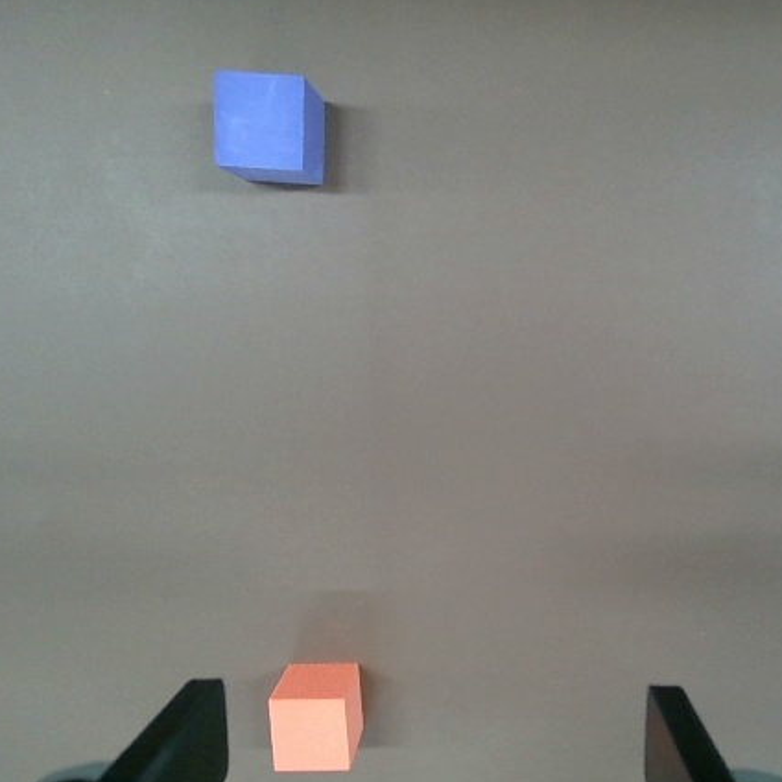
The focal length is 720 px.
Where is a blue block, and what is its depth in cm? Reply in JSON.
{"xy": [270, 113], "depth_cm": 46.9}
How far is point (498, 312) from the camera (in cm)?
55.1
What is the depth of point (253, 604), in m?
0.594
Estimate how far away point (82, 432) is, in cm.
56.7
